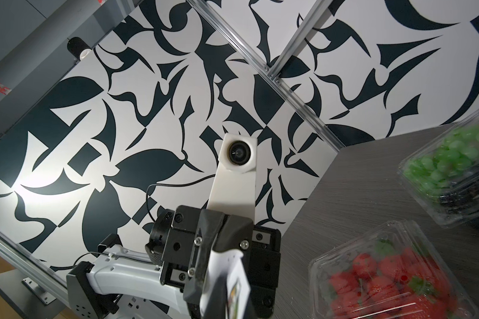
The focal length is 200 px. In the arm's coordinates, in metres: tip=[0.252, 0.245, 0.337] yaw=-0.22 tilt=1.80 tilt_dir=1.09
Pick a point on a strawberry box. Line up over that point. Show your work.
Strawberry box: pixel (388, 296)
Going straight down, the gripper lands at: (233, 284)
Offset right in the picture ≈ 0.048 m
Offset up in the picture ≈ 0.175 m, after correcting for the viewing angle (in raw pixels, the point is below the landing spot)
Picture right, in the arm's axes = (cos(yaw), sin(yaw)) = (cos(-0.22), sin(-0.22)) = (0.976, -0.218)
Picture up, in the arm's axes = (-sin(yaw), cos(yaw)) = (0.218, 0.976)
Move = offset right * picture right + offset up * picture up = 0.048 * (0.976, -0.218) + 0.175 * (0.218, 0.976) = (0.085, 0.160) m
Target = tip + move = (0.252, 0.245) + (0.085, 0.160) = (0.337, 0.405) m
Length of the move = sqrt(0.085^2 + 0.160^2) = 0.181 m
Already lined up (within 0.02 m)? 0.181 >= 0.02, so no
